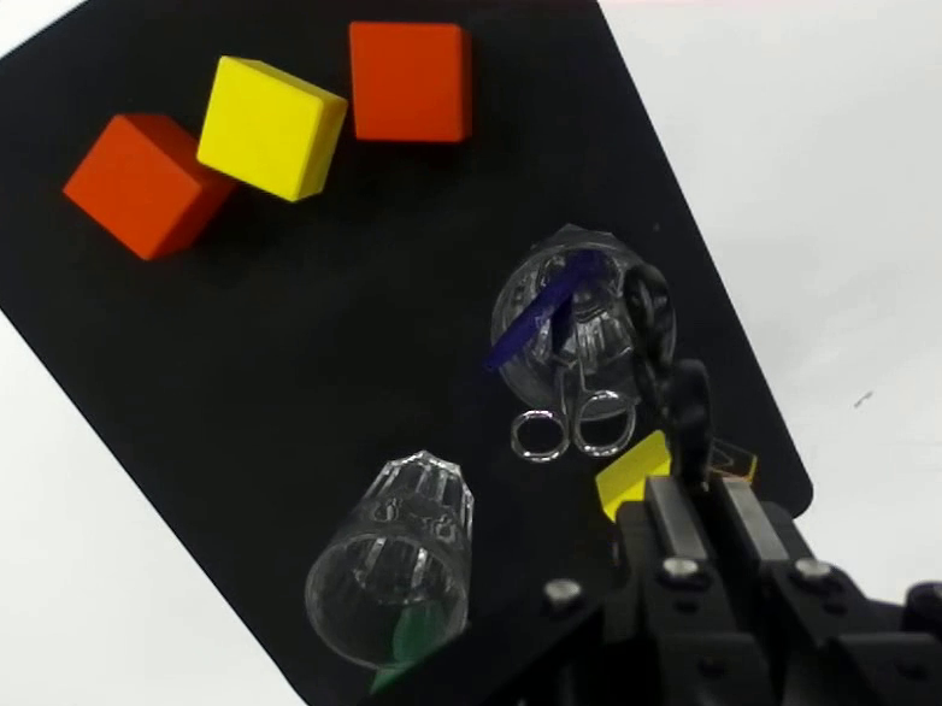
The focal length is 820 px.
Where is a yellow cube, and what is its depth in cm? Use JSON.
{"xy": [274, 116], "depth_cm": 38.2}
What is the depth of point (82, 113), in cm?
43.2
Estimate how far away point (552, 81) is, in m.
0.421
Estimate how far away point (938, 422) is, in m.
0.485
